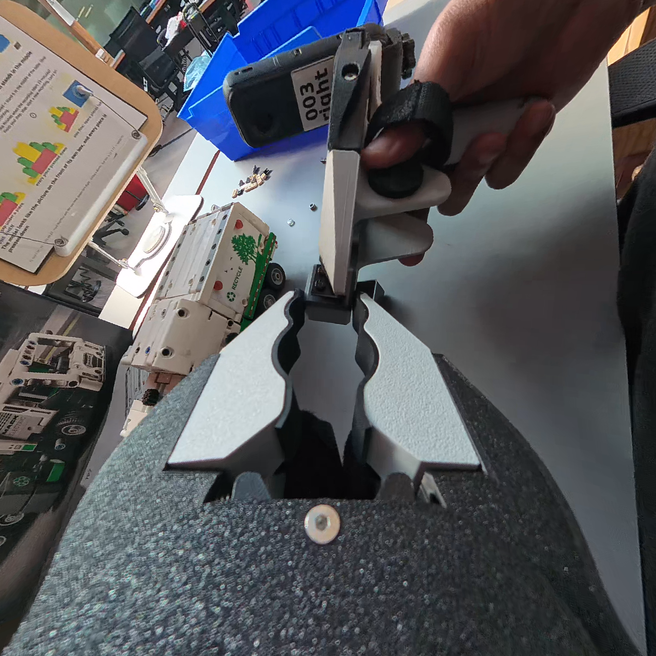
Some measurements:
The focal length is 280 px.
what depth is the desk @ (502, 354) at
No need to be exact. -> The desk @ (502, 354) sits about 7 inches away.
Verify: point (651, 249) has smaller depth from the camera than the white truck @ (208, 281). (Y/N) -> Y.
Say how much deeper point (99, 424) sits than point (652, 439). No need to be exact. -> I'd say 11 inches.
